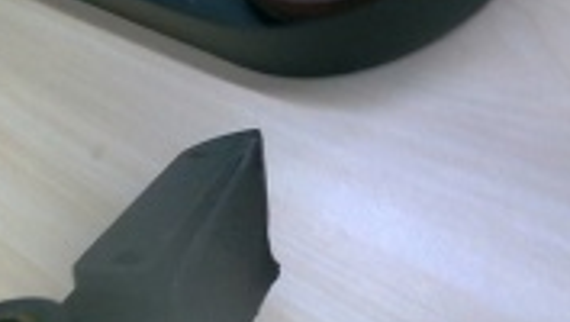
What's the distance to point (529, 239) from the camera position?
18.5 cm.
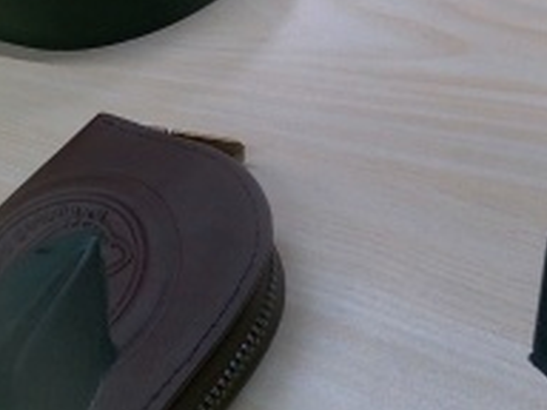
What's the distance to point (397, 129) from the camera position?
19.3 cm.
